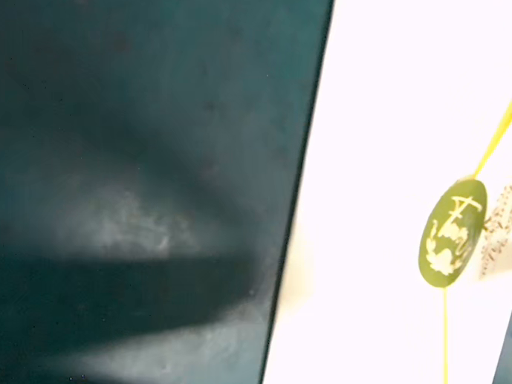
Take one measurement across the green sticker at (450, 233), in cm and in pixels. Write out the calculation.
Actual size: about 3.1 cm
Opposite edges: (432, 285), (471, 178)
Size in the image = sqrt((471 - 432)^2 + (285 - 178)^2) = 114 px
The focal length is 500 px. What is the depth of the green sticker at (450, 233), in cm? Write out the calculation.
Depth = focal length * actual size / size in the image = 500 * 3.1 / 114 = 13.6 cm
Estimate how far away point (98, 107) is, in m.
0.07
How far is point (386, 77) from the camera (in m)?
0.10
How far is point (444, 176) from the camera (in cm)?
13.0
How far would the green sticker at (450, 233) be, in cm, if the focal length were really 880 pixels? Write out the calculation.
Depth = focal length * actual size / size in the image = 880 * 3.1 / 114 = 23.9 cm
